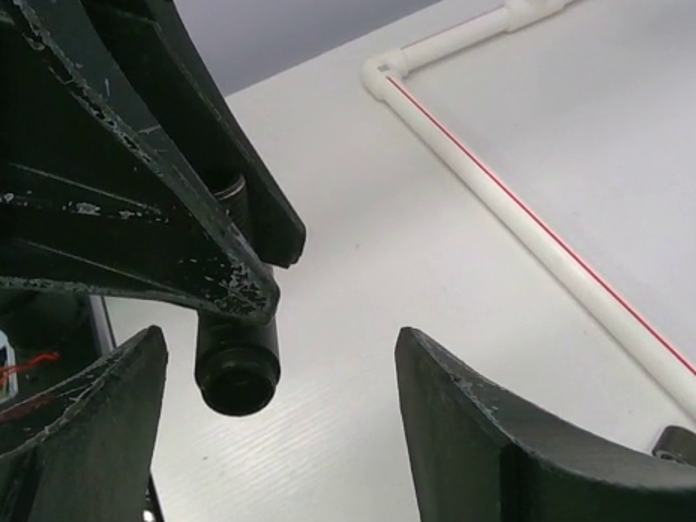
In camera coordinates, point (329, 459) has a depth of 389 mm.
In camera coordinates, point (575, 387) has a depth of 397 mm.
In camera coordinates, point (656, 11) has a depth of 647 mm.
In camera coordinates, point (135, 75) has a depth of 142 mm.
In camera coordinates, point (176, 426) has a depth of 420 mm.
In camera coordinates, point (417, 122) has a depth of 566 mm.
